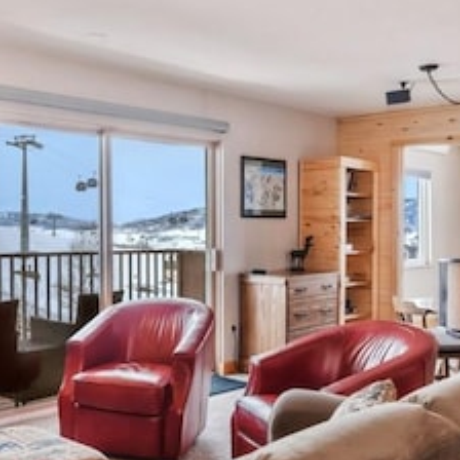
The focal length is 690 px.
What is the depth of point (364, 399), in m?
2.04
